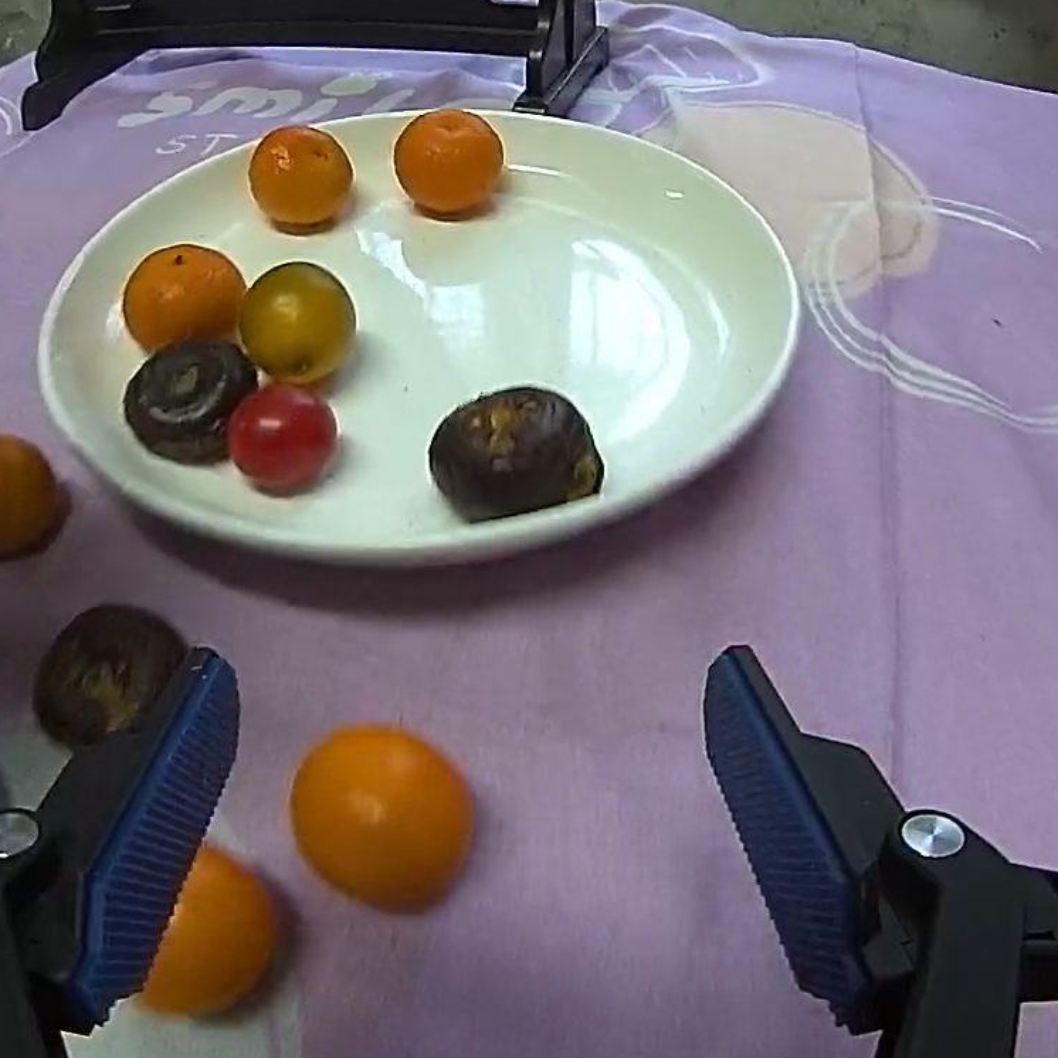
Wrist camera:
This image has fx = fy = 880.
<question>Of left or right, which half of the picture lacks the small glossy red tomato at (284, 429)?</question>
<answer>right</answer>
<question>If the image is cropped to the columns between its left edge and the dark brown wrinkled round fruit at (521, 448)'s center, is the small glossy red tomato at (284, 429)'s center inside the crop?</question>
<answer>yes</answer>
